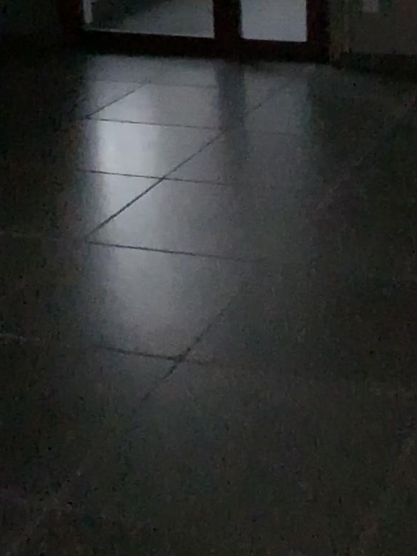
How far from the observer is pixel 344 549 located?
92.0 inches

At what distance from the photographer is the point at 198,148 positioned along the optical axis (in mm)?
4764

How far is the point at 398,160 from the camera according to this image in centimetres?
451

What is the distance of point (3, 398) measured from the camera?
9.82 feet

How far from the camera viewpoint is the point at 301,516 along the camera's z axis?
96.2 inches

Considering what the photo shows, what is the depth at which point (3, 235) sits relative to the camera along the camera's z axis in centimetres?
401

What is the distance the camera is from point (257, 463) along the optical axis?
264 centimetres

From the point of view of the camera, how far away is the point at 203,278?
359 cm
